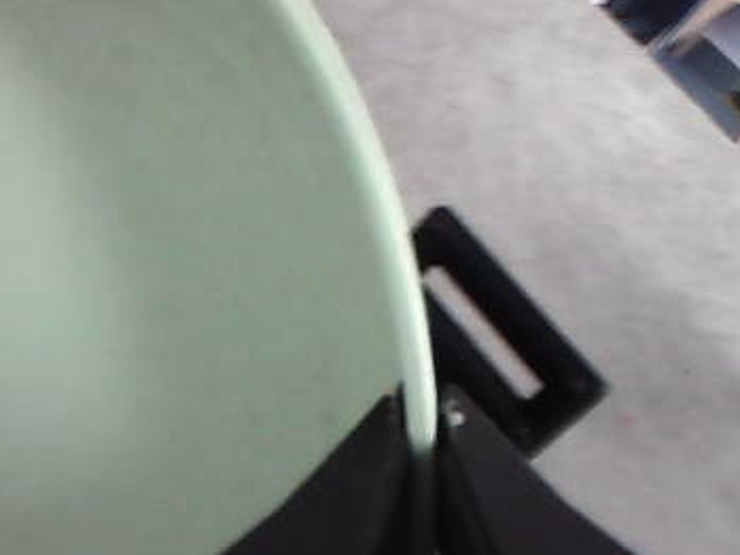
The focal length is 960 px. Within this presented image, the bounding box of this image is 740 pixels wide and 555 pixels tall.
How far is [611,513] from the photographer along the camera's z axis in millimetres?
510

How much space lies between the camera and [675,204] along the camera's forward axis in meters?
0.787

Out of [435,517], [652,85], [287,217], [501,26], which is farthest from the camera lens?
[652,85]

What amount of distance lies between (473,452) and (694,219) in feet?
2.385

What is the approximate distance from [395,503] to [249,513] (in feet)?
0.208

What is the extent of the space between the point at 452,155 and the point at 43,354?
49.7 cm

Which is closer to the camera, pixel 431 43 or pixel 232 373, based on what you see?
pixel 232 373

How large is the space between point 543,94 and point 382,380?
684mm

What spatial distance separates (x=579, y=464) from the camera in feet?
1.713

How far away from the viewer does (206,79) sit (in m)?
0.156

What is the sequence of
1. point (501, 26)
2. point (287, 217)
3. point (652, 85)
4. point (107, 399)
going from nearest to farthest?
point (287, 217) < point (107, 399) < point (501, 26) < point (652, 85)

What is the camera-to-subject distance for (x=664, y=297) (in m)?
0.681

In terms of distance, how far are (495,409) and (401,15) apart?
0.401 meters

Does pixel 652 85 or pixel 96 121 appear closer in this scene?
pixel 96 121

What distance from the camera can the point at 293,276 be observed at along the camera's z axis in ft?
0.507

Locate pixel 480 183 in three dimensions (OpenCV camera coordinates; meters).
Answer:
(0.075, -0.065, 0.651)

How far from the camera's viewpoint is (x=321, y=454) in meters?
0.155

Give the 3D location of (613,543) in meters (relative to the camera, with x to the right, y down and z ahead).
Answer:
(0.023, 0.025, 0.089)

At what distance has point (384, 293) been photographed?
13.5 centimetres

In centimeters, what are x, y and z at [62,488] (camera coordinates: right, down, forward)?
(-5.5, 3.8, 17.9)

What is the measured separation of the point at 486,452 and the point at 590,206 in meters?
0.624

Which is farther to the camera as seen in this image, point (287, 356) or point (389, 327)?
point (287, 356)

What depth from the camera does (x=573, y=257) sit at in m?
0.651
